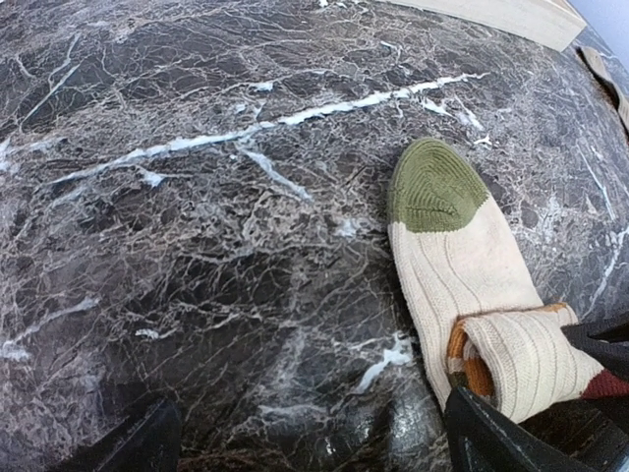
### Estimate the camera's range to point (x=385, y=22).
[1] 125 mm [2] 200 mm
2

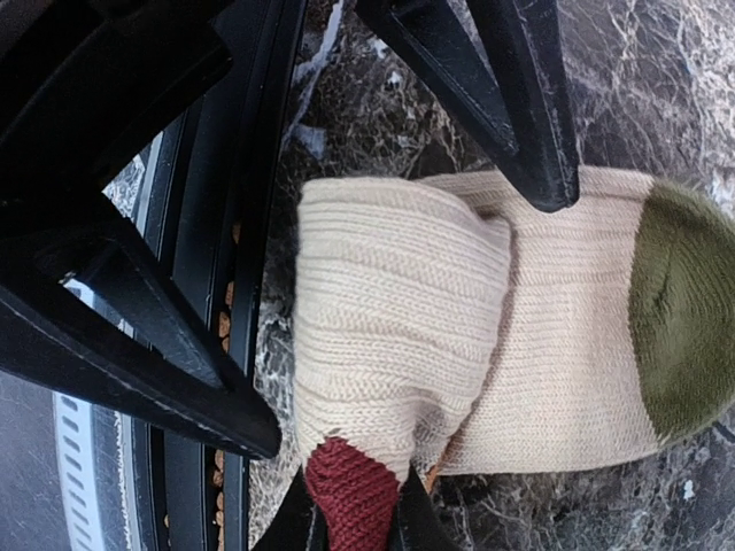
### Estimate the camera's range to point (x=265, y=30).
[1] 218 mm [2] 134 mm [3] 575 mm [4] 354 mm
2

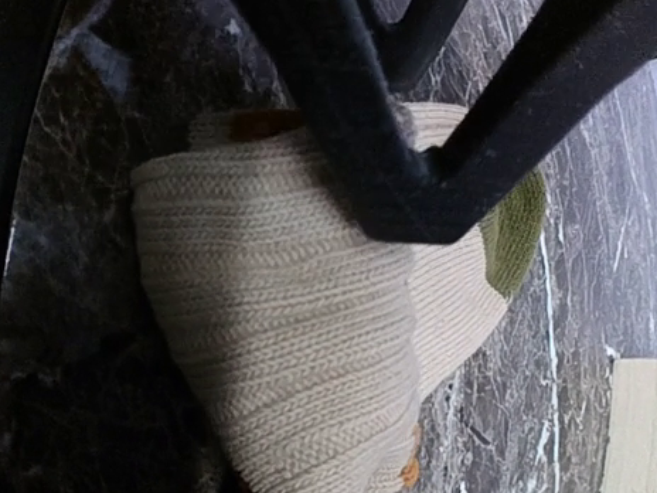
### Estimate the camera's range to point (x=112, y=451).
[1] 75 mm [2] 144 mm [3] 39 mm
1

